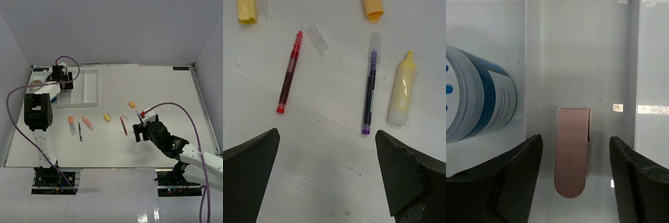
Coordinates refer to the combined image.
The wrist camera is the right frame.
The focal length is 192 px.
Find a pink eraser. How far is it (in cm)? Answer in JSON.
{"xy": [572, 156], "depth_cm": 13.3}
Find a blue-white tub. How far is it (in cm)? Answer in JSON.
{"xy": [469, 102], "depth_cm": 10.6}
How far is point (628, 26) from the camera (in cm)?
15.6
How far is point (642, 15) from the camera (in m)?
0.156
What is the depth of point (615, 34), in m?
0.159
